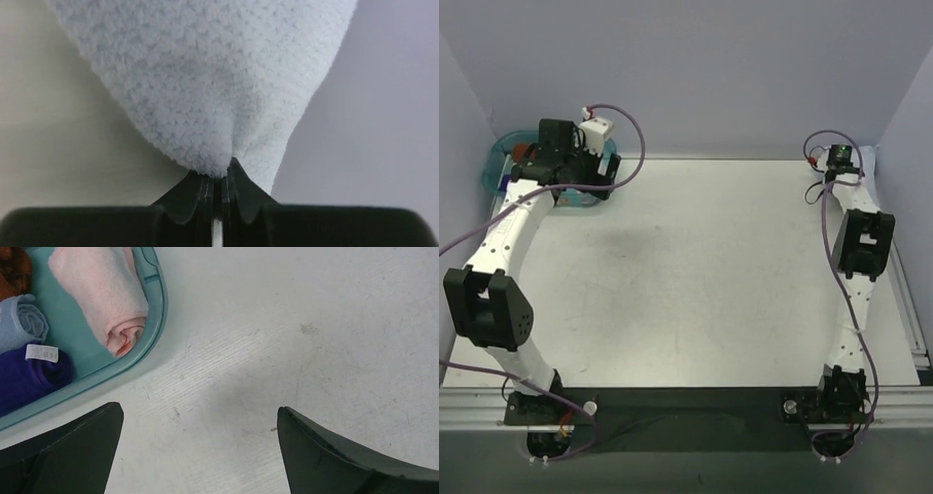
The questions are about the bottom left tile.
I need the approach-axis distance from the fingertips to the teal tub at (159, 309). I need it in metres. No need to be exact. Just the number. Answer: 0.15
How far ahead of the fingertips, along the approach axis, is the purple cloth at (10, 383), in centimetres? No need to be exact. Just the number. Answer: 11
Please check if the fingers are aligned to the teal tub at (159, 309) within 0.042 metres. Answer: no
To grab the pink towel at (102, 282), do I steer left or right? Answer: left
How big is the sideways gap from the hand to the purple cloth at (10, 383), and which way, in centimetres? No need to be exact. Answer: left 22
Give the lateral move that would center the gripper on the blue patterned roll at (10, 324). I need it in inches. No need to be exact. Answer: left 9
